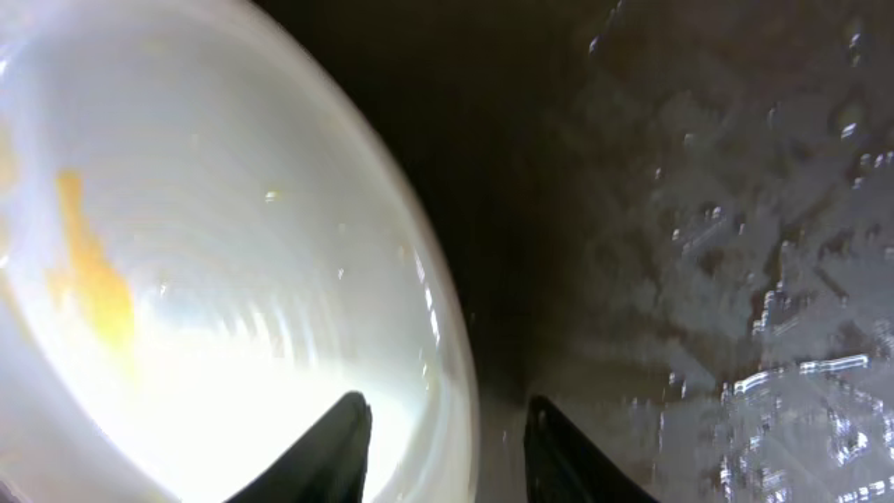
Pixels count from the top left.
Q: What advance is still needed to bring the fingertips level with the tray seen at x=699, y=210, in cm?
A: 0.6 cm.
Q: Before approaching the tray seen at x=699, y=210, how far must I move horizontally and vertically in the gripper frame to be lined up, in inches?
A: 1.8 in to the right / 1.7 in up.
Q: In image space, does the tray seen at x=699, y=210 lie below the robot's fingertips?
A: No.
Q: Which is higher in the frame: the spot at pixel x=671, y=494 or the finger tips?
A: The finger tips.
